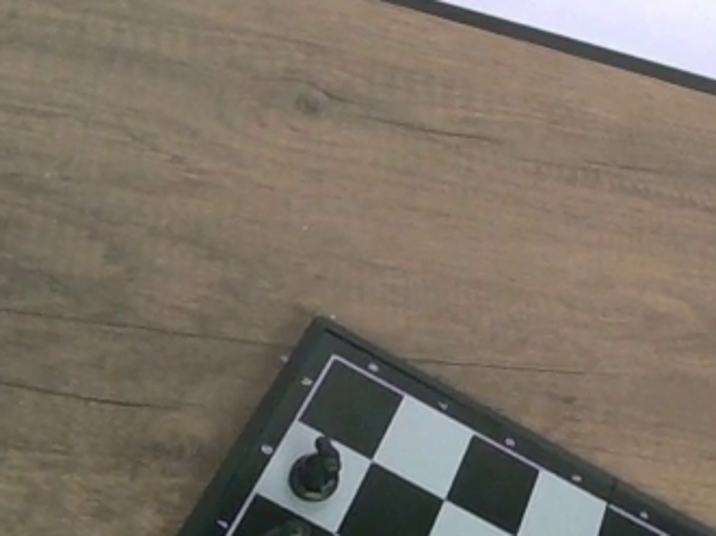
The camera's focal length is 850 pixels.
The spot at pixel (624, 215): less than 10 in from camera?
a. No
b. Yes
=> a
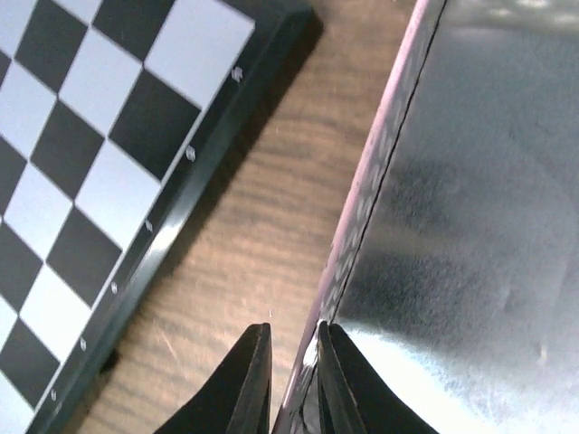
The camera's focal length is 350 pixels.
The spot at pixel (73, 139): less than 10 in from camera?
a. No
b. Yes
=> b
